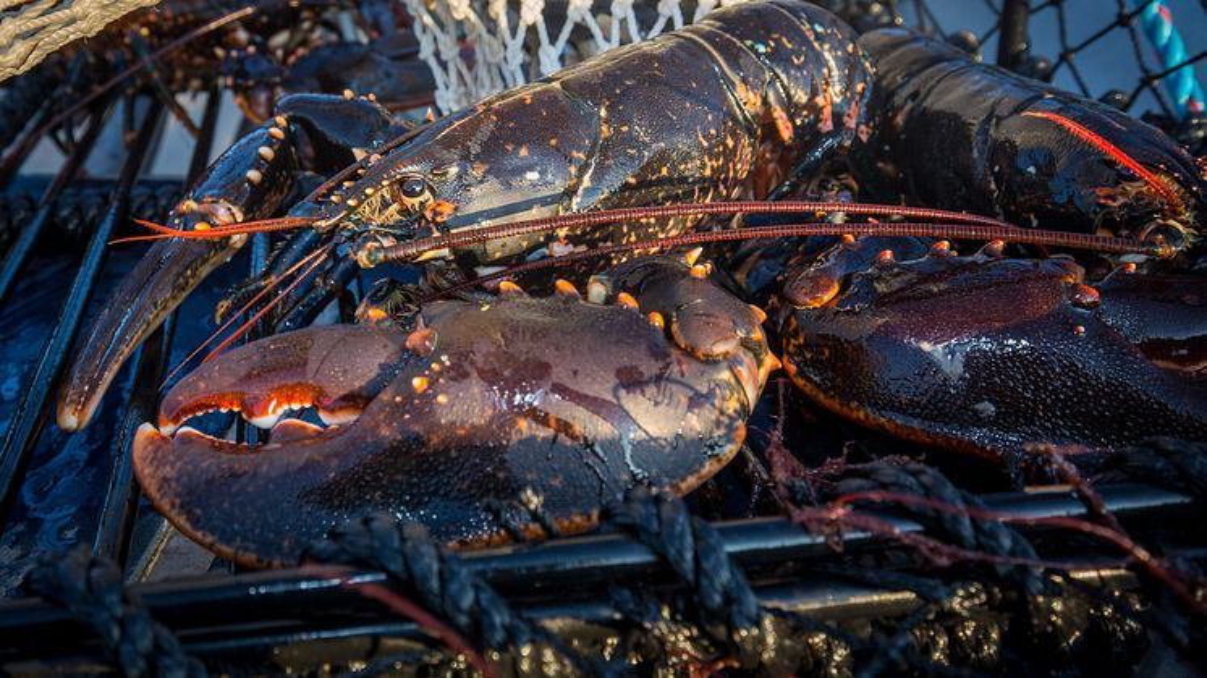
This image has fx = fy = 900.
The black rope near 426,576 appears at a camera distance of 19.8 centimeters.
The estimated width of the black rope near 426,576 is 1.3 centimeters.
